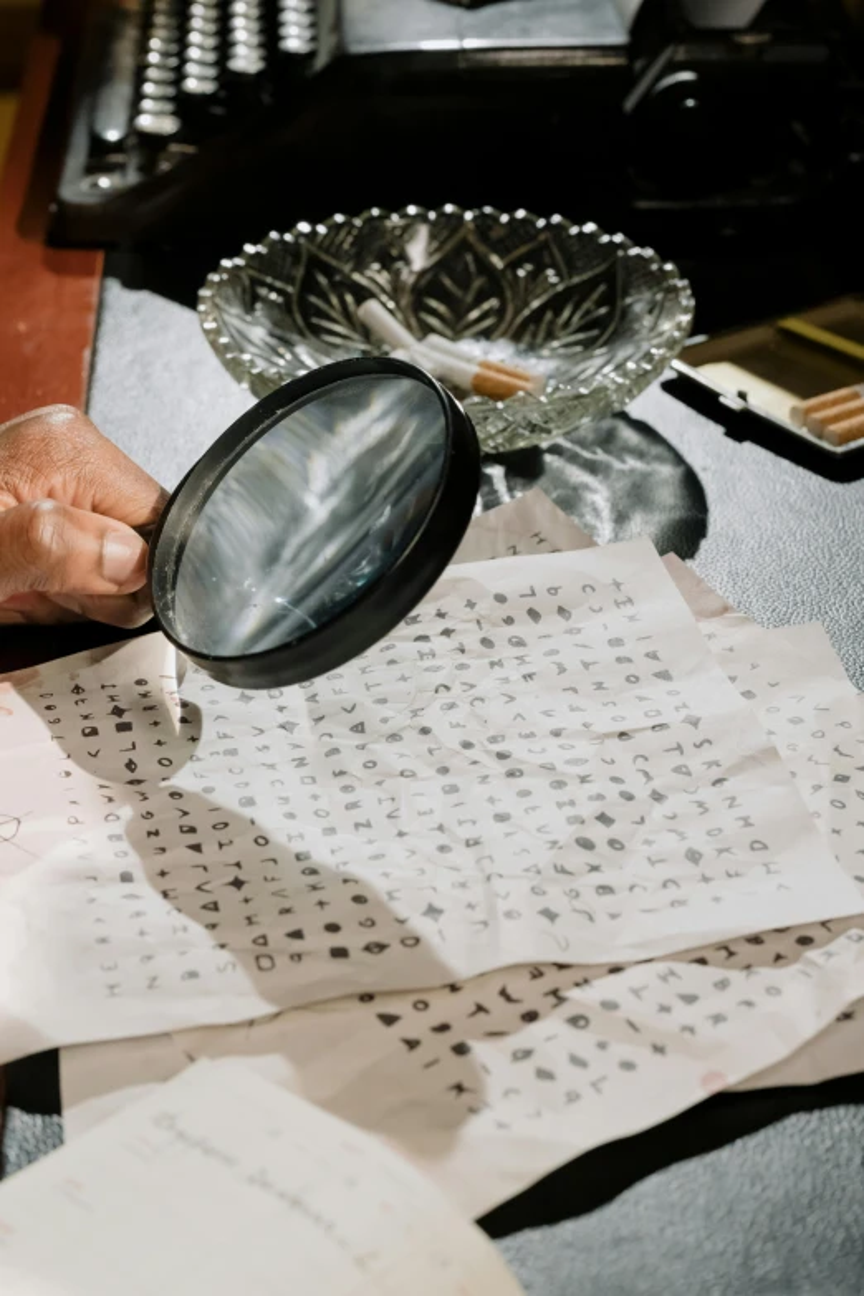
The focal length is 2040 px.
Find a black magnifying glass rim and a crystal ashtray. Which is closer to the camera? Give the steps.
Black magnifying glass rim: pixel (379, 590), depth ≈ 51.1 cm
Crystal ashtray: pixel (460, 298), depth ≈ 78.4 cm
Comparison: 51.1 < 78.4
Answer: black magnifying glass rim
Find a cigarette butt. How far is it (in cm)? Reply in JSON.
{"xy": [465, 374], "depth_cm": 71.3}
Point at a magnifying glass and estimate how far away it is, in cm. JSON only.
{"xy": [315, 522], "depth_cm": 56.4}
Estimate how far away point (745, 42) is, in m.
0.834
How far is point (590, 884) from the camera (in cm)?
53.7
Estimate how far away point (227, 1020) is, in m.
0.505
